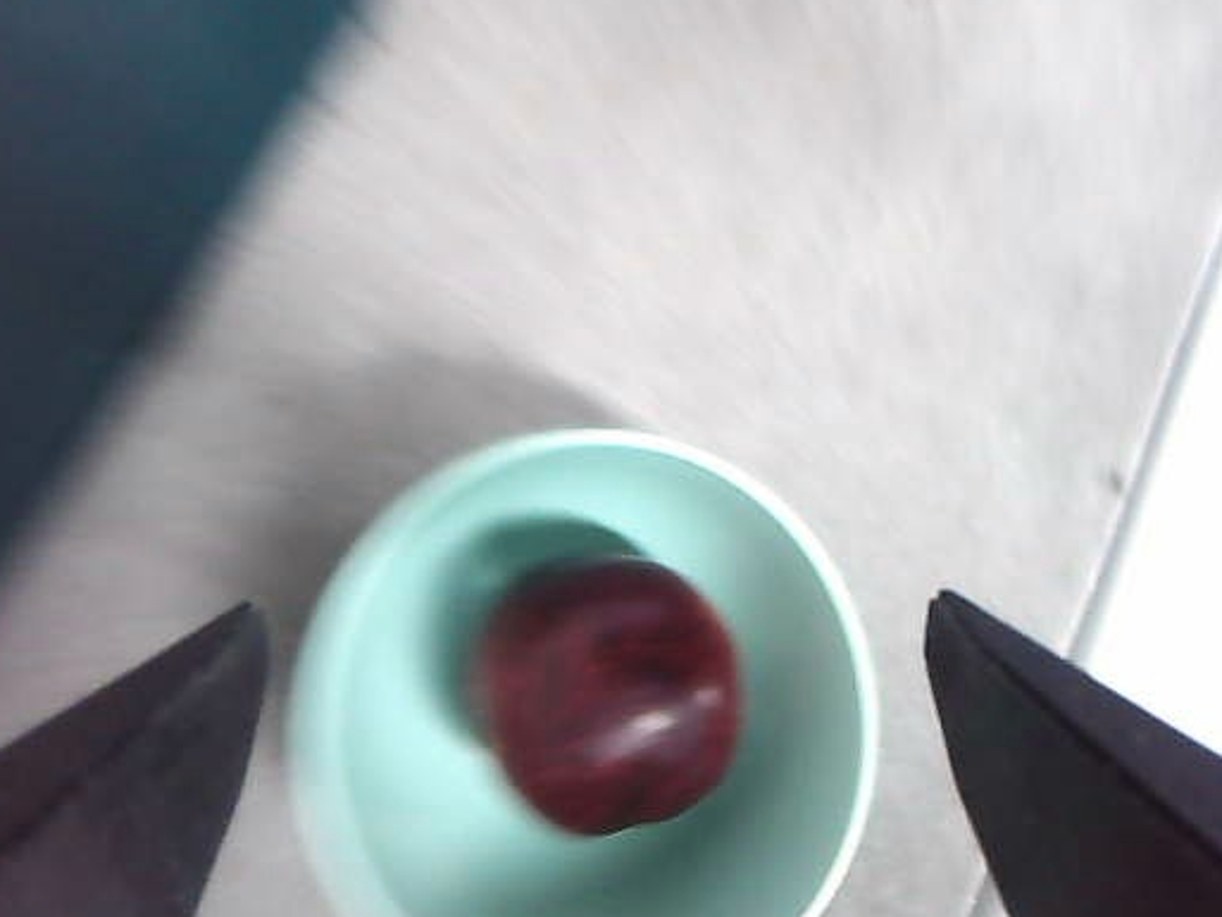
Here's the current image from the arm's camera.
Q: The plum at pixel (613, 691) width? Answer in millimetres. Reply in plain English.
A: The plum at pixel (613, 691) is roughly 56 millimeters across.
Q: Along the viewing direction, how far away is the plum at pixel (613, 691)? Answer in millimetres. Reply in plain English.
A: The range from the camera to the plum at pixel (613, 691) is 225 millimeters.
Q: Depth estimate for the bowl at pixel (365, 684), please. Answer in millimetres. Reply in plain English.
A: The range from the camera to the bowl at pixel (365, 684) is 243 millimeters.
